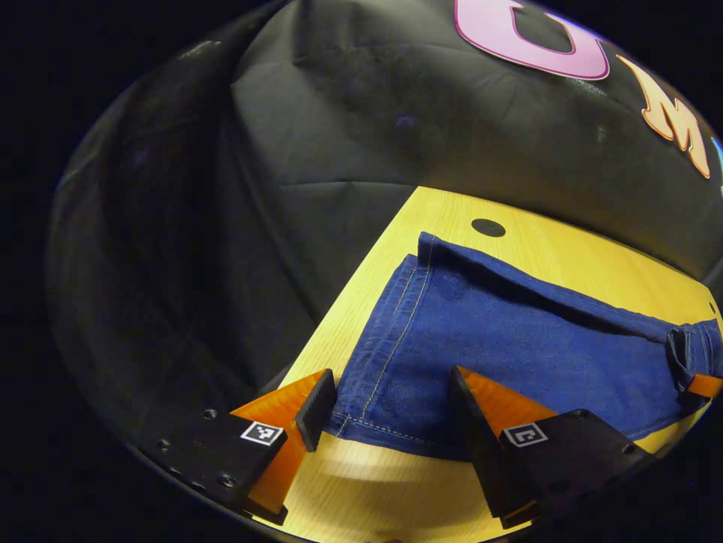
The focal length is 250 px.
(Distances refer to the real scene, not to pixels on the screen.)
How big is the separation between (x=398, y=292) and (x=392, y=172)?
1.064ft

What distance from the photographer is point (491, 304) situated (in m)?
0.200

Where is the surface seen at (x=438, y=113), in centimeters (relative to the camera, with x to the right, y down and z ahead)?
(11.8, -30.9, 31.3)

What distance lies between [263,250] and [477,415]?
555 millimetres

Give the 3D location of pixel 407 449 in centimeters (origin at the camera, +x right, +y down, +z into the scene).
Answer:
(2.3, 12.3, 10.7)

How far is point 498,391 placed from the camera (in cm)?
9.5

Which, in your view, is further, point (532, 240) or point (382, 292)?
point (532, 240)

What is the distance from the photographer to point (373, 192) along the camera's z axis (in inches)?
18.54

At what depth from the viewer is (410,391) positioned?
0.142 metres

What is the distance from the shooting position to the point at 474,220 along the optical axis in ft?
1.145

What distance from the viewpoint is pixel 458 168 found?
1.252 ft

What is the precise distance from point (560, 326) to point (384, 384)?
0.586 feet

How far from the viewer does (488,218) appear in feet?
1.170

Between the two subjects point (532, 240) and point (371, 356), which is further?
point (532, 240)

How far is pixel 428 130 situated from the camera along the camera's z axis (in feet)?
1.137

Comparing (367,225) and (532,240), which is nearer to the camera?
(532,240)

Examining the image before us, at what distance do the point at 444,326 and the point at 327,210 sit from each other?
1.341ft
